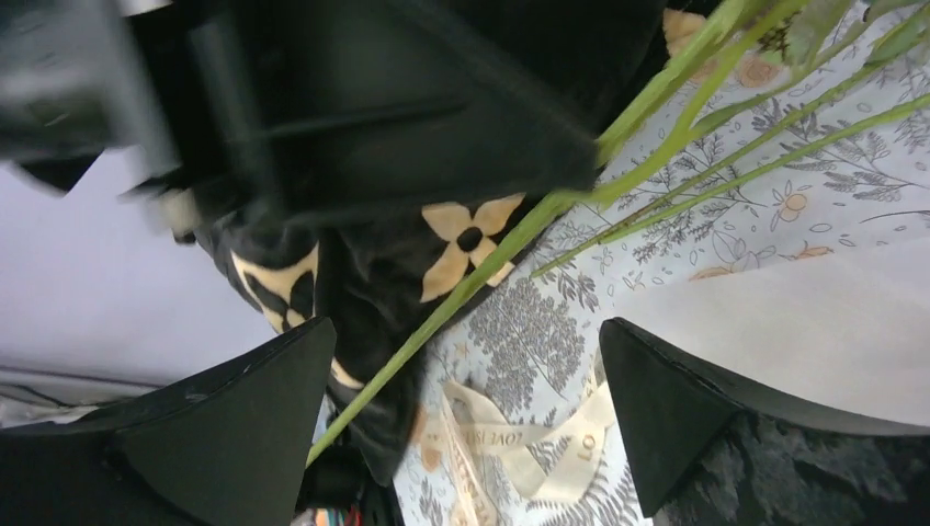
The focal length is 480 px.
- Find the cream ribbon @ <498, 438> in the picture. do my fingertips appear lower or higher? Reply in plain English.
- The fingertips are higher in the picture.
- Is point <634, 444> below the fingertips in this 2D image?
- Yes.
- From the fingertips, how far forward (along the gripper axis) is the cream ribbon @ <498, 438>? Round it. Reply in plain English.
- In the pointing direction, the distance still to close between the jaws and the cream ribbon @ <498, 438> is 2 inches.
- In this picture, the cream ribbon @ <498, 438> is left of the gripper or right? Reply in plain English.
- Compared with the jaws, the cream ribbon @ <498, 438> is off to the right.
